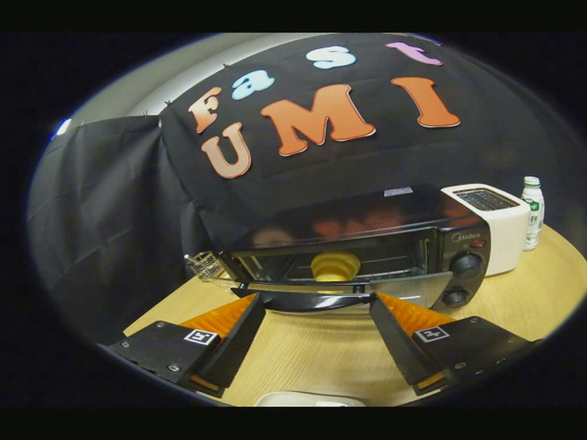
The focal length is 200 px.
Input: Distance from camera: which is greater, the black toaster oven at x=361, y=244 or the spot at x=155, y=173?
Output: the spot at x=155, y=173
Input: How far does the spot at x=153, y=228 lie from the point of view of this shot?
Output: 136.4 centimeters
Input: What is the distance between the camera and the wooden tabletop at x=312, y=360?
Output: 24.3 centimeters
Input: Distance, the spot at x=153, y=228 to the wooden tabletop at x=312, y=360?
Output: 164.5 centimeters
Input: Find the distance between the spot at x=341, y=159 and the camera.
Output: 87.1 centimeters
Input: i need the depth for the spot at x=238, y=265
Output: 33.0 centimeters
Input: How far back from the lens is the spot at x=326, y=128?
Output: 82.0 centimeters
